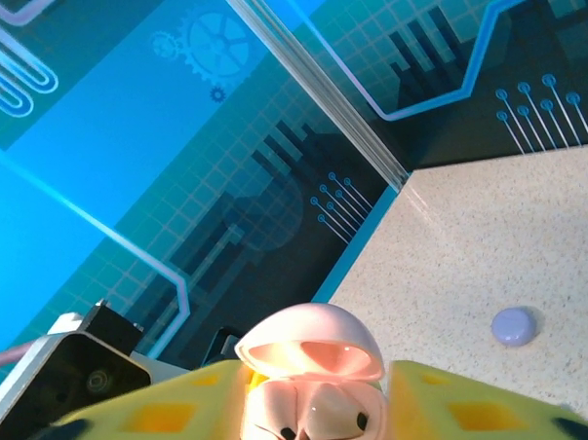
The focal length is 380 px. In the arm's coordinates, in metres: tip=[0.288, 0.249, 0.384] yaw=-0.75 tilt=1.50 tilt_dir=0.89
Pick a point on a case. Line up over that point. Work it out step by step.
Case: pixel (311, 428)
Spot straight below the gripper: below the image
Error right in the image ≈ -0.018 m
Error up in the image ≈ 0.003 m
Image right, in the arm's axes = (cos(yaw), sin(yaw)) = (cos(-0.75), sin(-0.75)) = (0.732, -0.682)
Image up, in the arm's axes = (-sin(yaw), cos(yaw)) = (0.682, 0.732)
Move = error right × image right + error up × image up = -0.018 × (0.732, -0.682) + 0.003 × (0.682, 0.732) = (-0.011, 0.014) m
Goal = tip + move = (0.288, 0.249) + (-0.011, 0.014) = (0.277, 0.263) m
Length of the move = √((-0.011)² + 0.014²) = 0.018 m
Lined up before moving (within 0.02 m)? 0.018 < 0.02, so yes
